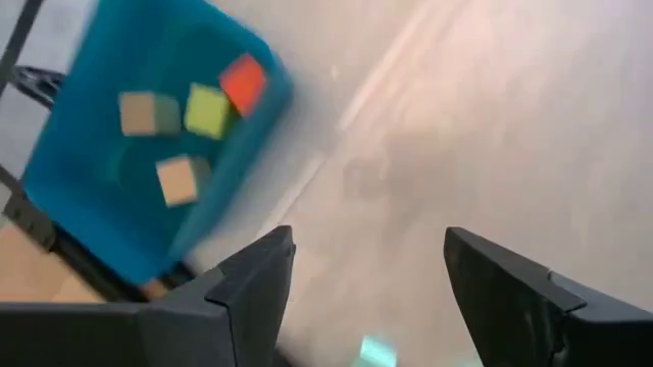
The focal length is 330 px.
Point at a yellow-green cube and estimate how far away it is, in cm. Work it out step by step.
Location: (207, 106)
Opposite edges: (203, 134), (213, 88)
Size in pixels = √((213 − 203)² + (134 − 88)²) = 47 px
Real size ≈ 3.3 cm
Distance from the camera = focal length × real size / size in pixels = 330 × 3.3 / 47 = 23.2 cm
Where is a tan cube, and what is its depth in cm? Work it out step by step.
Location: (150, 117)
Opposite edges: (149, 92), (149, 135)
Size in pixels = 135 − 92 = 43 px
Real size ≈ 3.1 cm
Distance from the camera = focal length × real size / size in pixels = 330 × 3.1 / 43 = 23.8 cm
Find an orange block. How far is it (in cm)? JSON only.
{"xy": [243, 75], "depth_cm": 22.0}
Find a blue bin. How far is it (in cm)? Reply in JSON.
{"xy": [161, 45], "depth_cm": 25.7}
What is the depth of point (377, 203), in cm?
25.0
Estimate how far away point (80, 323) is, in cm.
3.6
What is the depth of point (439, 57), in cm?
23.0
